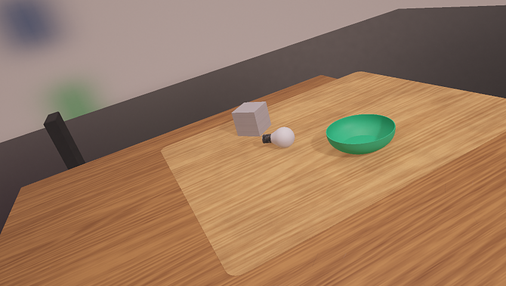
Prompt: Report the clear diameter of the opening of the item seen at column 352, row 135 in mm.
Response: 101

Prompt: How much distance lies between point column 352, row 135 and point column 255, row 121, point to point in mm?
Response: 183

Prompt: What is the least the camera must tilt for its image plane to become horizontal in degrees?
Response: 65

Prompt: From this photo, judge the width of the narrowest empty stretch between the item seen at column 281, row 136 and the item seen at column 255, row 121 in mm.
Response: 47

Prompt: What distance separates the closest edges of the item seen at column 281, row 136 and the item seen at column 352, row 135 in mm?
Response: 58

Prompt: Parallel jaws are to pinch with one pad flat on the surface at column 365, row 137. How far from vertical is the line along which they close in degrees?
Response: 2

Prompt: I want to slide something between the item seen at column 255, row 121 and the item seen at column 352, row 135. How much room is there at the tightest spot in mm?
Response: 148

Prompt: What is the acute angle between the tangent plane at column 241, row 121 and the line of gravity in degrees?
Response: 0

